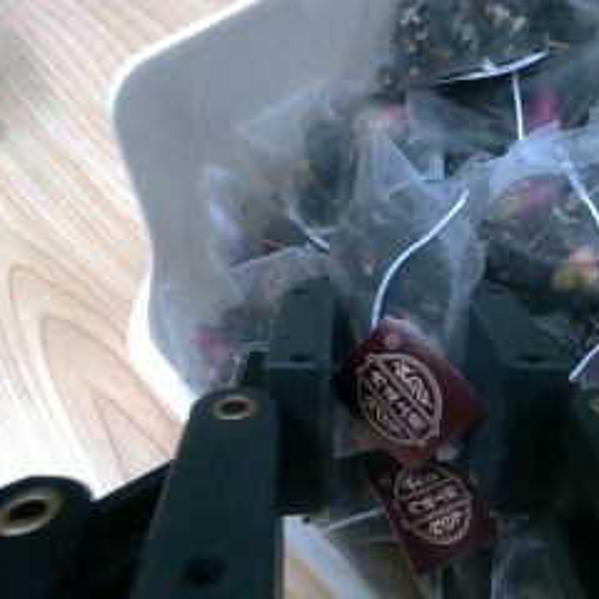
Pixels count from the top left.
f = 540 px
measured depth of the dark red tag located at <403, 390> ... 8.2 cm.
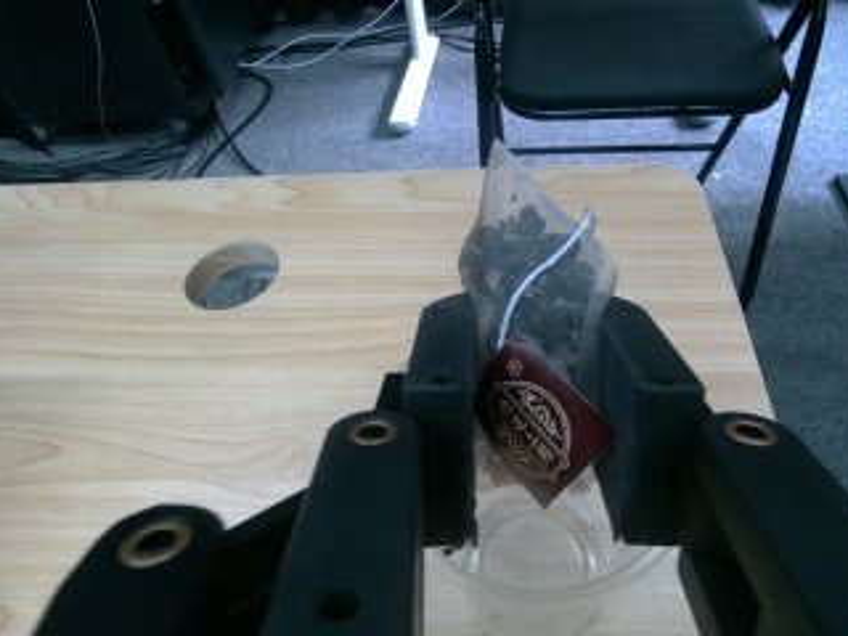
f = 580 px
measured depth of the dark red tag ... 8.8 cm.
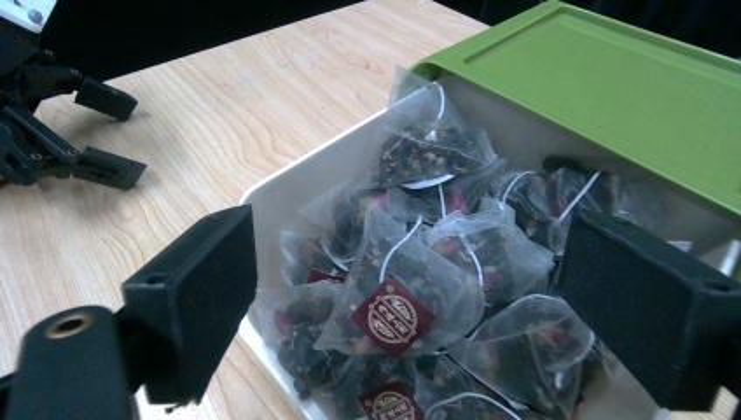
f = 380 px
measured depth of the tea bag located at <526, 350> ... 12.6 cm.
